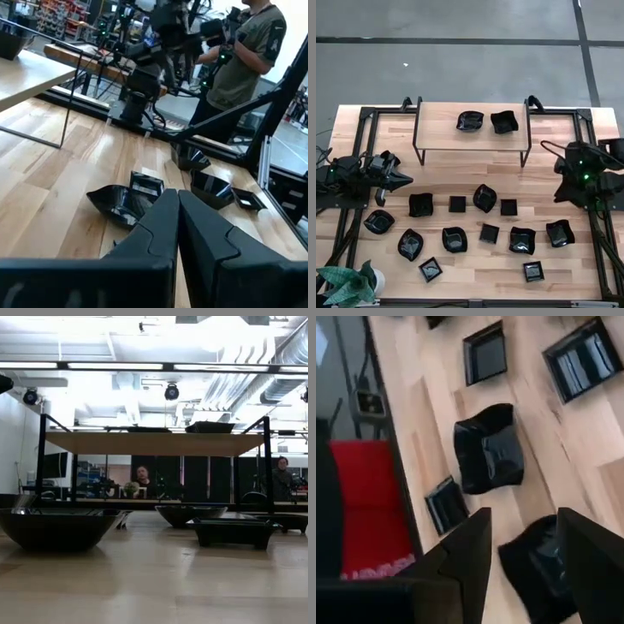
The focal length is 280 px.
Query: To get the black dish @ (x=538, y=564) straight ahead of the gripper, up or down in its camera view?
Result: down
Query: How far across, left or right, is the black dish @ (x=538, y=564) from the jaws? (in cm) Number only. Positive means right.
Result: +2.8
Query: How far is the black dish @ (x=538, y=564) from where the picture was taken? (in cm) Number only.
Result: 29.1
